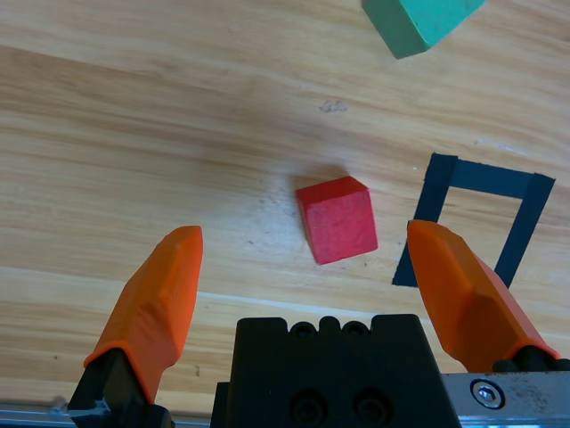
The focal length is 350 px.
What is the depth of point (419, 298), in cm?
27.9
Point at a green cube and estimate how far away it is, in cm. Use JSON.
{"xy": [412, 26], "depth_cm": 18.2}
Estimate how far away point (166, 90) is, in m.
0.213
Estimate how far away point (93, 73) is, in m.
0.206
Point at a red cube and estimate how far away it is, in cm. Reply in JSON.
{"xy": [337, 205], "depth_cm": 20.4}
